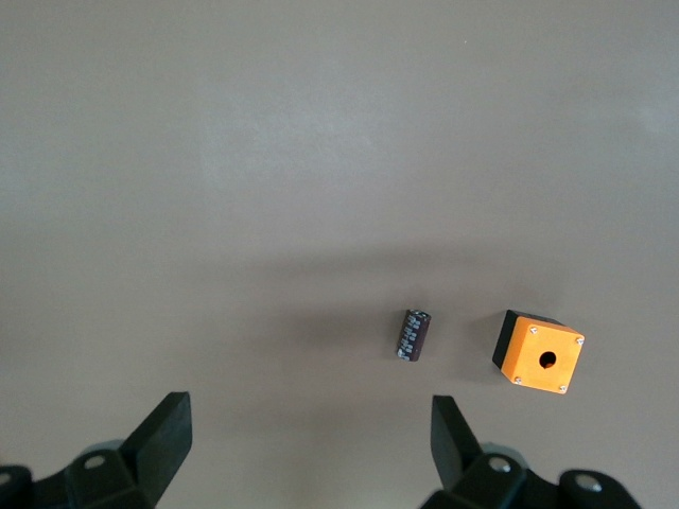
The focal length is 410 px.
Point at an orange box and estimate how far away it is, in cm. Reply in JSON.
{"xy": [538, 354], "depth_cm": 48.5}
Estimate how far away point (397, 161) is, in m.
0.506
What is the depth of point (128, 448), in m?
0.115
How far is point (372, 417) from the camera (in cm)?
56.2
